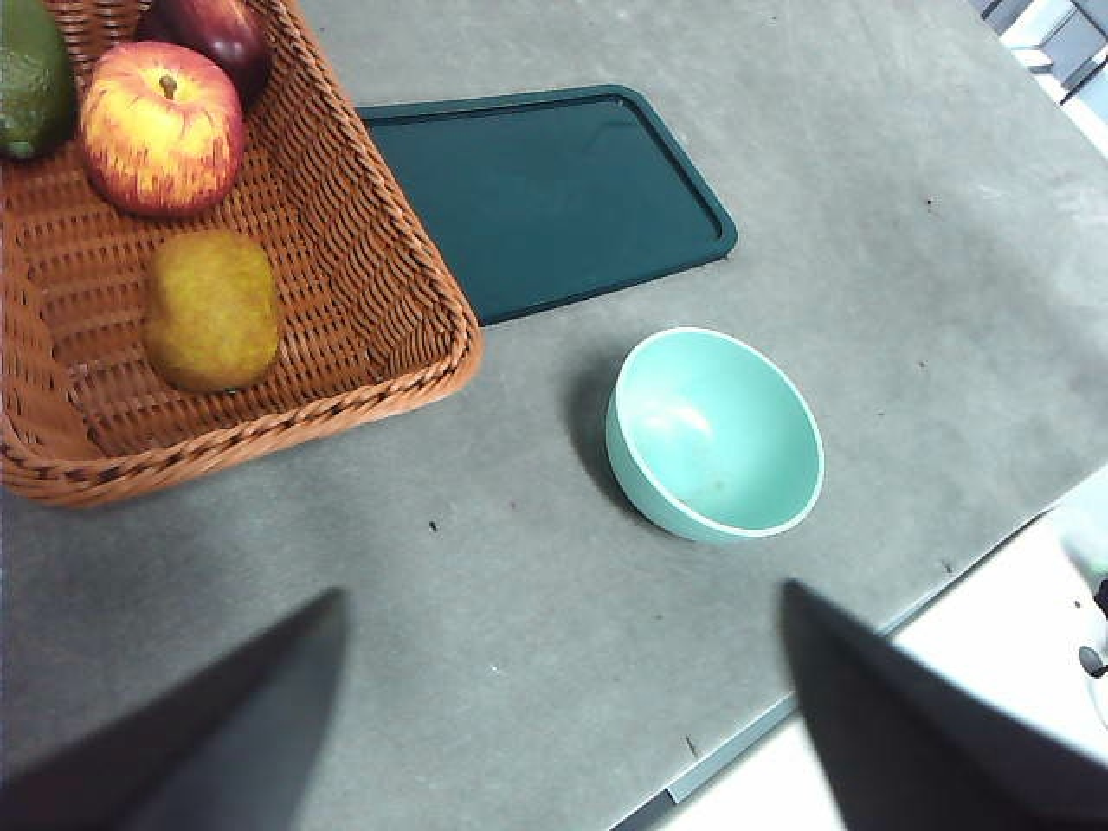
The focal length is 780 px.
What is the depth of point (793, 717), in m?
0.397
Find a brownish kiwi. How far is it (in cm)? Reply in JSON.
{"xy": [212, 312], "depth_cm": 32.2}
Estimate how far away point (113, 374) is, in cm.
34.4
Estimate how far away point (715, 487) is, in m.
0.440
